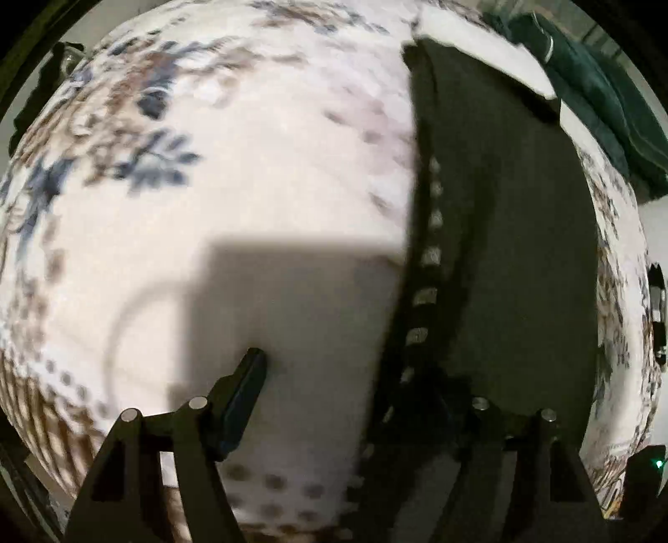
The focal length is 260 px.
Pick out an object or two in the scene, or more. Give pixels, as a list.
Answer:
- dark garment (500,233)

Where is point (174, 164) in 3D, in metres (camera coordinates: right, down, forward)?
(-0.100, -0.069, 0.118)

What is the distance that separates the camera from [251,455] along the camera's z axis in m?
0.094

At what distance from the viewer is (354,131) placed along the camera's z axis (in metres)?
0.148

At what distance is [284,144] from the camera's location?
0.134m

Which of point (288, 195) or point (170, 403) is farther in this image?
point (288, 195)

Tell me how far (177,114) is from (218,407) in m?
0.188

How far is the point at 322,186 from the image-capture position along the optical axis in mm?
132

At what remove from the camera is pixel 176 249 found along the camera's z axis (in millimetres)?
108

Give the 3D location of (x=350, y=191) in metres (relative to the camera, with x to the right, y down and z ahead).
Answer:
(0.005, -0.049, 0.135)

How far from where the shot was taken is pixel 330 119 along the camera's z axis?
0.147 metres

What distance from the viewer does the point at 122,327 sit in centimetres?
9.3

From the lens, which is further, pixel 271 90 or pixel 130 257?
pixel 271 90

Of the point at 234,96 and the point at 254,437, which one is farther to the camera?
the point at 234,96

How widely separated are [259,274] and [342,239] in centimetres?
4.4

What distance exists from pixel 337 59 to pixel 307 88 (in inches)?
2.60

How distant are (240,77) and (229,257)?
155 millimetres

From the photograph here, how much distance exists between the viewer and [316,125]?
143 millimetres
